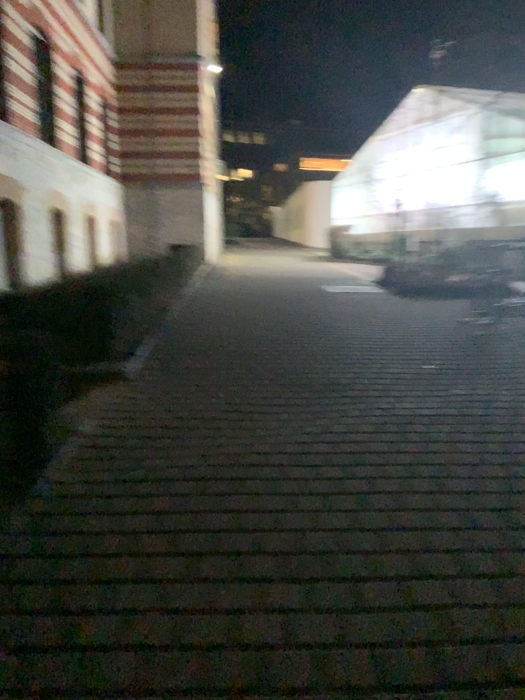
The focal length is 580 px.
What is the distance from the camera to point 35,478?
11.1ft

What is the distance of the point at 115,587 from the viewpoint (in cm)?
238

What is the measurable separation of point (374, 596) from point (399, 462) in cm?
143

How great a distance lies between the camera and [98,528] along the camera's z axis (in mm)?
2850

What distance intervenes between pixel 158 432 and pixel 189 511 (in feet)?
4.20

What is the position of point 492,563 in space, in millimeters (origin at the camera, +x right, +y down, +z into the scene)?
(1030, 986, 2600)

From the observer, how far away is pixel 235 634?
212cm

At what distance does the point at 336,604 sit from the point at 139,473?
5.29ft

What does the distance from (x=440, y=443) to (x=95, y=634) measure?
268 centimetres

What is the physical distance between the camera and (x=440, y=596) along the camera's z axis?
236 centimetres

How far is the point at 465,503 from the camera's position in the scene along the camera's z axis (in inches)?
124

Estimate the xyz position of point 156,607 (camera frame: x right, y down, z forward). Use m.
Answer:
(-0.41, 1.03, 2.26)

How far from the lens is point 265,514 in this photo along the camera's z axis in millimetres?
3016

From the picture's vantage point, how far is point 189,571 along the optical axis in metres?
2.50

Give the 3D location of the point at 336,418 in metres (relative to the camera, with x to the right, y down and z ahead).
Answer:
(0.59, 0.59, 4.55)

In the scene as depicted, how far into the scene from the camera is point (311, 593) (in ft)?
7.77
